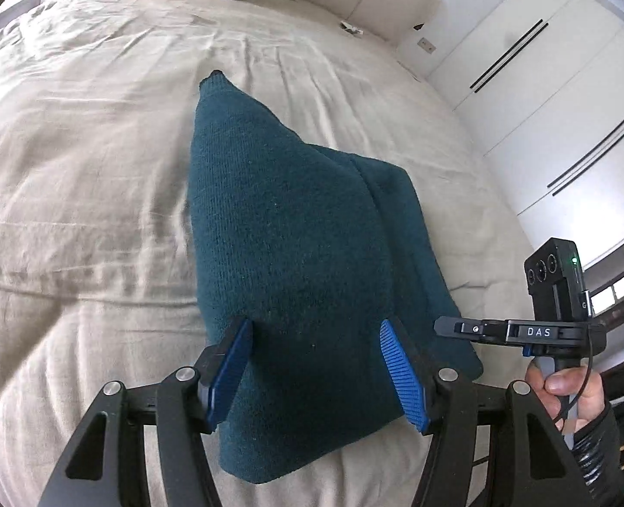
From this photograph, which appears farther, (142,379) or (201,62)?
(201,62)

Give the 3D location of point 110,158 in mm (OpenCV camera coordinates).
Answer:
(-182, -85, 179)

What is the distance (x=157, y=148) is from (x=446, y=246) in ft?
1.354

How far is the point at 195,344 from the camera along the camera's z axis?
15.7 centimetres

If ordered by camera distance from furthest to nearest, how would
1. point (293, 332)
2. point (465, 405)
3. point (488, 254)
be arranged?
point (488, 254) > point (293, 332) > point (465, 405)

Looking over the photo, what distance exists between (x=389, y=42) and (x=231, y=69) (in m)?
1.794

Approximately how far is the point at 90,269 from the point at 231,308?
11.0 cm

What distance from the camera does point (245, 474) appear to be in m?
0.107

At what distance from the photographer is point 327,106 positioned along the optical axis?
1.346 ft

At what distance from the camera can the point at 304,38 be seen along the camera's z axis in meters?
0.591

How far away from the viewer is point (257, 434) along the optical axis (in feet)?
0.385

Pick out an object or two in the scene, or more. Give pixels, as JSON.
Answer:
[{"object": "beige bed sheet", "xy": [86, 181]}, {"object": "dark teal knitted garment", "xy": [290, 242]}]

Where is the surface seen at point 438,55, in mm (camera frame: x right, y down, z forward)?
(1063, -1687, 1615)

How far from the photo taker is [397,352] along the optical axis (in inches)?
4.11

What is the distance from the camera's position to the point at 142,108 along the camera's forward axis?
21.8 centimetres

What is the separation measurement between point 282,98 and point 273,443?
410 mm

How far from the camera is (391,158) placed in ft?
1.414

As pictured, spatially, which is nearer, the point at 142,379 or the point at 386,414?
the point at 142,379
